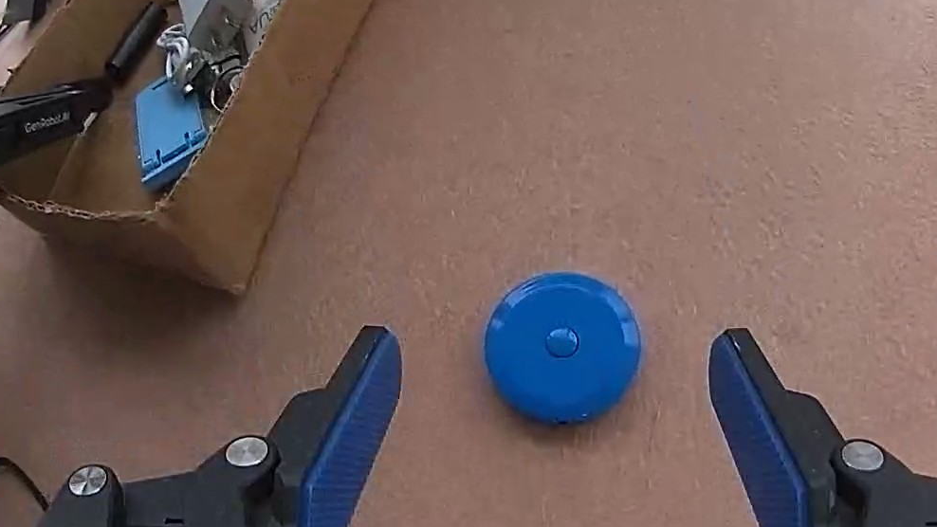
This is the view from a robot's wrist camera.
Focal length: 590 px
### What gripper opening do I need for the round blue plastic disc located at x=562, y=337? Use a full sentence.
From the image, the width of the round blue plastic disc located at x=562, y=337 is estimated at 49mm.

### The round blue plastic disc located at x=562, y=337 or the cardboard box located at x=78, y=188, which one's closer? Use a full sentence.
Of the cardboard box located at x=78, y=188 and the round blue plastic disc located at x=562, y=337, the shallower in depth is the round blue plastic disc.

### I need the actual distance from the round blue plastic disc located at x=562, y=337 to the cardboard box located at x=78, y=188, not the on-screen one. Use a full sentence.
The real-world distance between the round blue plastic disc located at x=562, y=337 and the cardboard box located at x=78, y=188 is approximately 260mm.

